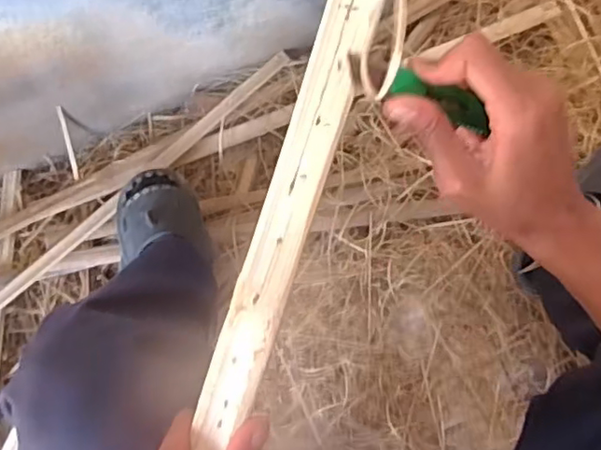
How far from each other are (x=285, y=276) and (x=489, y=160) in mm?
136

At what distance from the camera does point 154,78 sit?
98.1 centimetres

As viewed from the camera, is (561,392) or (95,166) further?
(95,166)

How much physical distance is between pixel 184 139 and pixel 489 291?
54.1 cm

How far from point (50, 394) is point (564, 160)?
362 millimetres

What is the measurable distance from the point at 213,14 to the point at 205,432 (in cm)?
66.5

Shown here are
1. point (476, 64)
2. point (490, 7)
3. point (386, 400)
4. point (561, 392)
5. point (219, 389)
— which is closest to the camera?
point (476, 64)

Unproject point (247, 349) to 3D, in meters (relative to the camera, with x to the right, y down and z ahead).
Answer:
(-0.031, 0.073, 0.359)

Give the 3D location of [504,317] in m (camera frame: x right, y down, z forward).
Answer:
(0.306, 0.139, 0.925)

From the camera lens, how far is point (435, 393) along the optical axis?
90.7 cm

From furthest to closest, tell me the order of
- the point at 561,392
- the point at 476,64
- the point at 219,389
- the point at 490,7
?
the point at 490,7, the point at 561,392, the point at 219,389, the point at 476,64

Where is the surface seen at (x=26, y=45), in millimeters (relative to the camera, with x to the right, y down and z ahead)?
(-364, -239, 793)

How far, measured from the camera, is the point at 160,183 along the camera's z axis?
3.029 ft

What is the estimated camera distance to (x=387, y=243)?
0.945 m

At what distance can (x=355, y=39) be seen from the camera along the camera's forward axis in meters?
0.342

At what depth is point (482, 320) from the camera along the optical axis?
3.050 ft

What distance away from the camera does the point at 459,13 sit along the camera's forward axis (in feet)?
3.404

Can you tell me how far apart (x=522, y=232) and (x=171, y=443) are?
0.805 ft

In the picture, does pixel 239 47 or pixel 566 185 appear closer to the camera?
pixel 566 185

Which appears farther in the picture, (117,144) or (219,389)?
(117,144)

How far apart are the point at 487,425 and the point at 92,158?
0.758 metres

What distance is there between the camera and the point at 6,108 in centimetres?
90.1

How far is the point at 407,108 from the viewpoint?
349 mm
